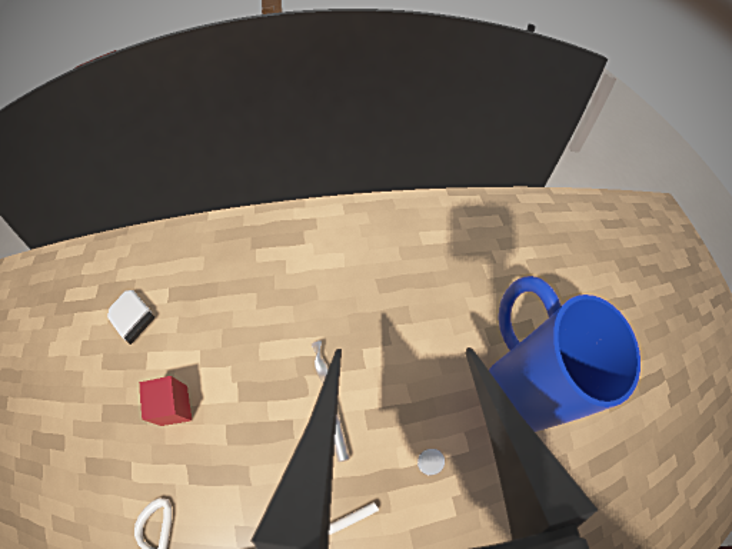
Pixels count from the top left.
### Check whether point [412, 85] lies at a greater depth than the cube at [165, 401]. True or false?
True

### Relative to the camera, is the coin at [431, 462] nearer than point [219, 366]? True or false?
True

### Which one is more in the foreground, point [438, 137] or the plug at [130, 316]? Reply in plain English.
The plug at [130, 316] is nearer the lens.

